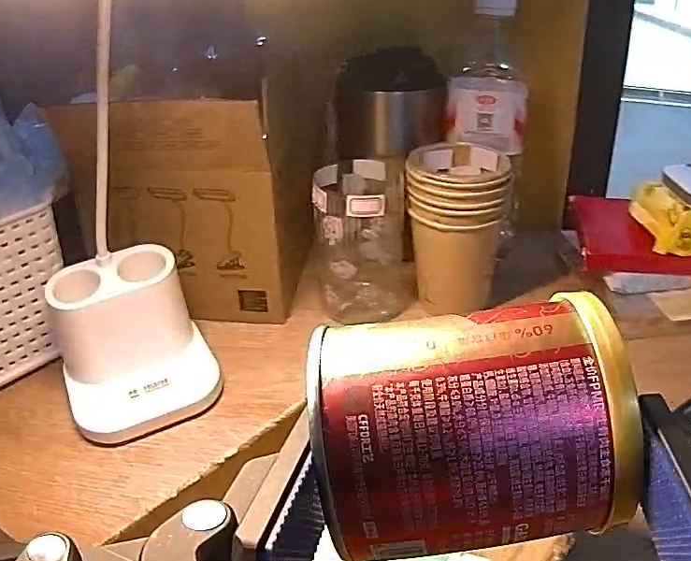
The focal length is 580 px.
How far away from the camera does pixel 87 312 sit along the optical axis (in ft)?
1.082

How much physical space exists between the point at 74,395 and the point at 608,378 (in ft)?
1.115

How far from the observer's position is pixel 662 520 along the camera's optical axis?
0.085 meters

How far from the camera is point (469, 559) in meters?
0.207

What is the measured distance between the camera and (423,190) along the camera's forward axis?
0.371 meters

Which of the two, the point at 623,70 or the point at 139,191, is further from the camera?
the point at 623,70

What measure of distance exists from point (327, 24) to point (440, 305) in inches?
9.39

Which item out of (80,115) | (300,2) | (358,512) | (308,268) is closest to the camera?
(358,512)

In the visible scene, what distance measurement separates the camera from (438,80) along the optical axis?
422 mm

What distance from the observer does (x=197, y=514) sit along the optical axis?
8.6 cm

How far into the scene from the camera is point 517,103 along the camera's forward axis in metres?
0.394

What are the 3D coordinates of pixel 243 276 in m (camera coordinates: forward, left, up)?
(0.408, 0.073, 0.003)

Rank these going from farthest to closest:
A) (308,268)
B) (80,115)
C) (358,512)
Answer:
(308,268)
(80,115)
(358,512)

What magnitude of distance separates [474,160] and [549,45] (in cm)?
11.8

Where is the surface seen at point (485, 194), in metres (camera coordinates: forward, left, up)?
(0.358, -0.089, 0.055)

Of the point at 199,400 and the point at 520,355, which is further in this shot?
the point at 199,400

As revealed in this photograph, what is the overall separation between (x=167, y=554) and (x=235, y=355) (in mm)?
325

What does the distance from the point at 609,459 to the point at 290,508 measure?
0.057m

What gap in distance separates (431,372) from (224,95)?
267mm

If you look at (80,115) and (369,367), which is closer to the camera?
(369,367)

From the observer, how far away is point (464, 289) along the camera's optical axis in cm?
40.7

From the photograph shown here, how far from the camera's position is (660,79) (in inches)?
77.49

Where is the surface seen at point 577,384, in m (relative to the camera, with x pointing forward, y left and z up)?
(0.097, -0.041, -0.019)
